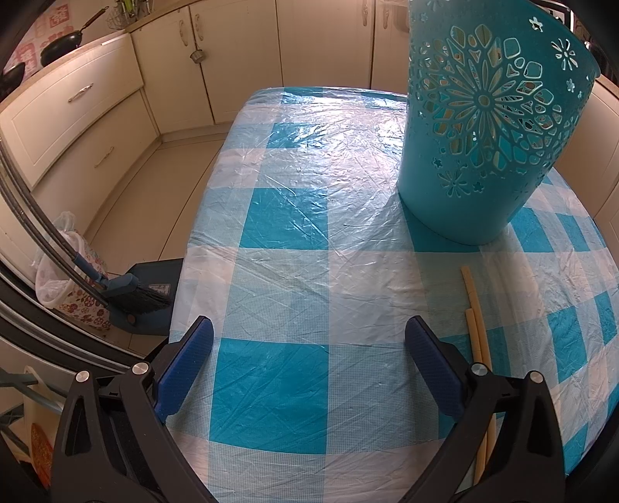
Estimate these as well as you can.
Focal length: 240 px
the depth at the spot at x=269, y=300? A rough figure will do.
13 cm.
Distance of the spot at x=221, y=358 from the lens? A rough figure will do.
11 cm.
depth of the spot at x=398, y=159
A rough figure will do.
20 cm.
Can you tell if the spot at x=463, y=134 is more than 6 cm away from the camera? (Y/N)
Y.
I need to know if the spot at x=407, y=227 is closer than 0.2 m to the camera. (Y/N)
Y.
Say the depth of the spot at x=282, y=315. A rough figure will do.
12 cm.
